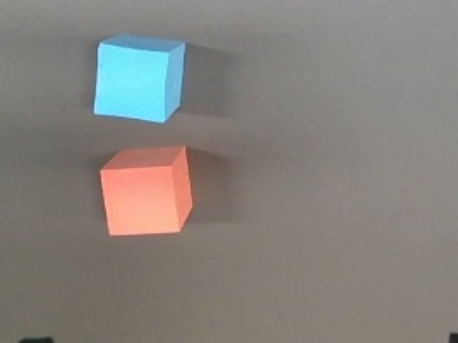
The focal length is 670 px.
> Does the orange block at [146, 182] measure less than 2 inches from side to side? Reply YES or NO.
NO
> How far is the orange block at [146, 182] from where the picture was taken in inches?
22.0 inches
